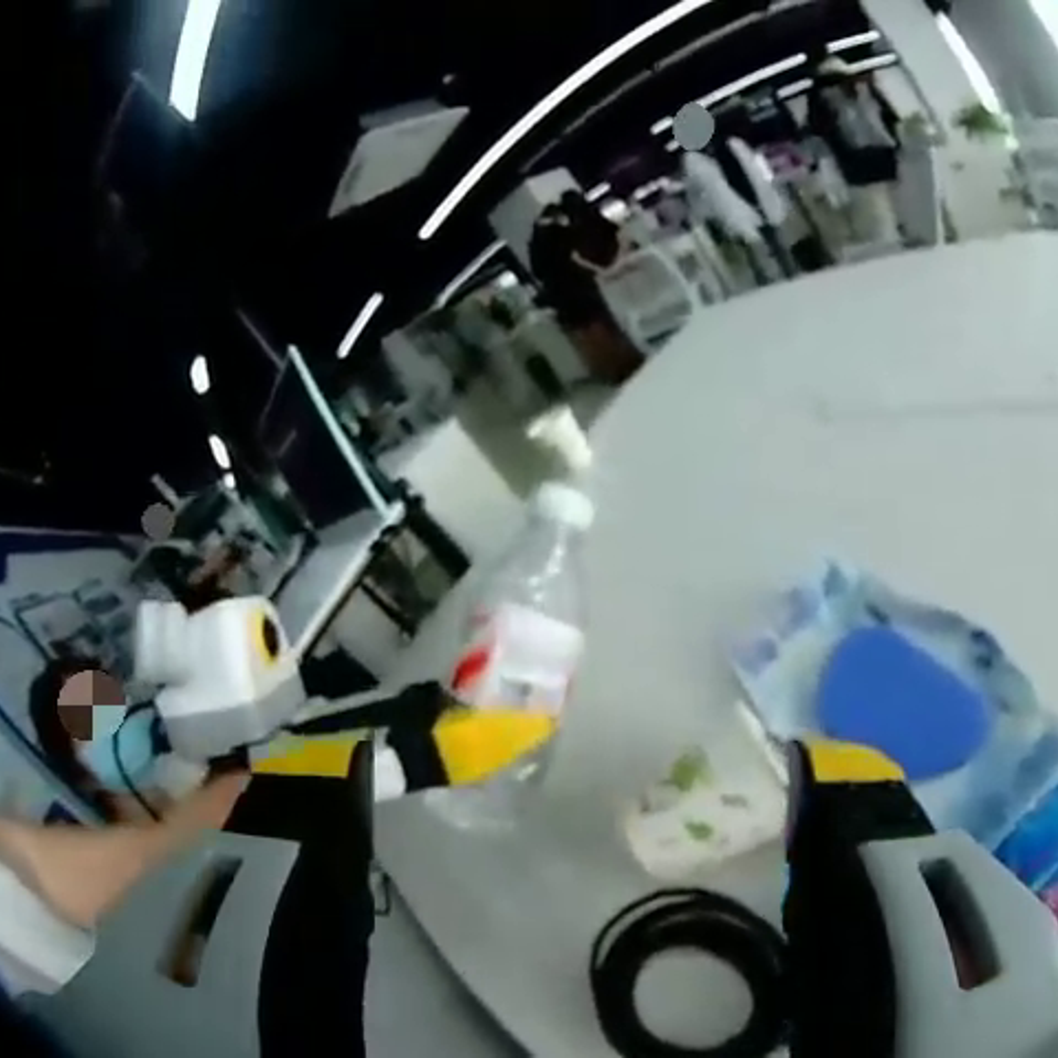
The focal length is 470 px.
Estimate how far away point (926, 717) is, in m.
0.172
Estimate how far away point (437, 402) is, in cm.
482.5
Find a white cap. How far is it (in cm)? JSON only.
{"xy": [558, 501], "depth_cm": 23.1}
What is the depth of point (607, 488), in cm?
60.4
